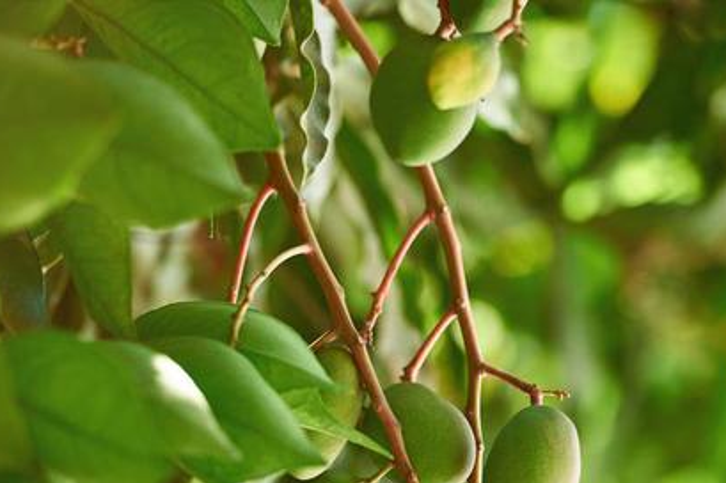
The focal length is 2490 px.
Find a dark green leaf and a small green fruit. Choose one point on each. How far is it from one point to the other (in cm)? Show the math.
Dark green leaf: at (112, 412), depth ≈ 90.0 cm
Small green fruit: at (531, 478), depth ≈ 119.5 cm
Difference in the image plane ≈ 16.7 cm
Depth difference = 119.5 - 90.0 = 29.5 cm
Straight-line distance = sqrt(difference in the image plane^2 + depth difference^2) = sqrt(16.7^2 + 29.5^2) = 33.9 cm
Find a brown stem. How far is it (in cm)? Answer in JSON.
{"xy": [370, 387], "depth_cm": 118.8}
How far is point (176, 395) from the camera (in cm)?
92.4
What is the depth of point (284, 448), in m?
0.98
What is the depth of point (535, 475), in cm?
119.4
